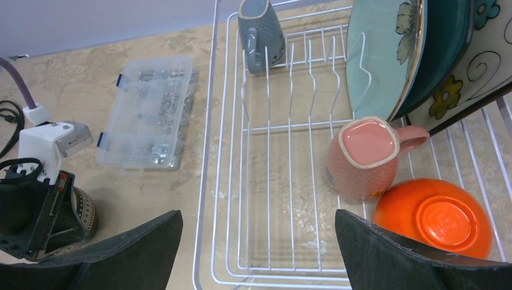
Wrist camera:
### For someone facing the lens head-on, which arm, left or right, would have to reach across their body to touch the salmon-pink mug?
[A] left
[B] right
[B] right

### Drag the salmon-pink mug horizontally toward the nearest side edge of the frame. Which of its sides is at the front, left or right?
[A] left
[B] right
[B] right

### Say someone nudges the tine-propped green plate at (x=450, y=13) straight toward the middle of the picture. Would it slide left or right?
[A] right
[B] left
[B] left

